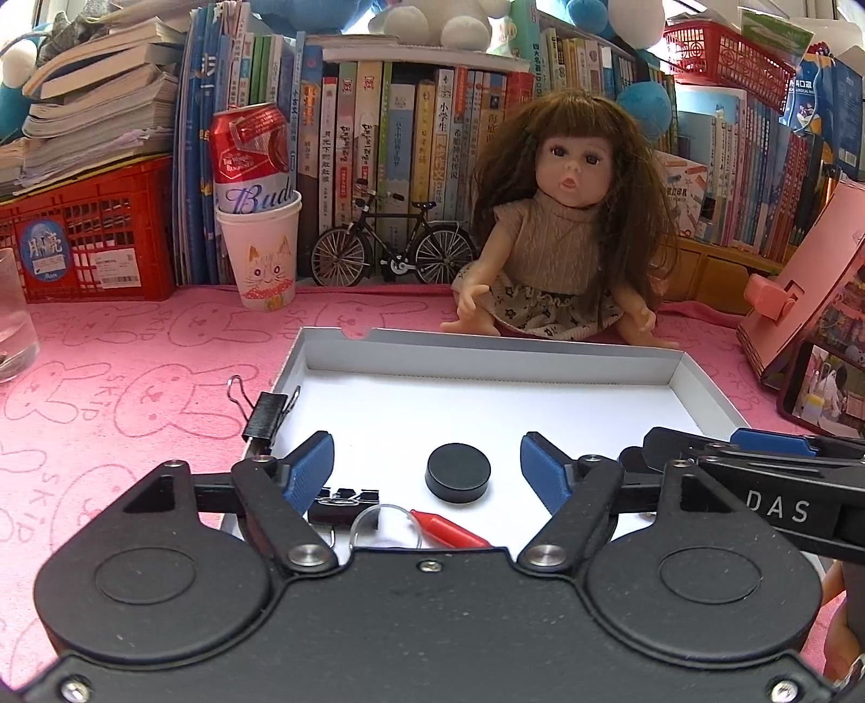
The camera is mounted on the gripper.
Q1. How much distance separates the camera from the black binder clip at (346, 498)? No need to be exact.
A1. 0.17 metres

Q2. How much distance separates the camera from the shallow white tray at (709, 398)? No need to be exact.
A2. 0.25 metres

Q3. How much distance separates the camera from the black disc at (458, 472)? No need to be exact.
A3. 0.20 metres

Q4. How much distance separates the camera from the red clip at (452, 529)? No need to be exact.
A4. 0.17 metres

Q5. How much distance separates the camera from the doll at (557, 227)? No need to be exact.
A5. 0.33 metres

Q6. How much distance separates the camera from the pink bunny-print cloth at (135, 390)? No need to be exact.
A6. 0.23 metres

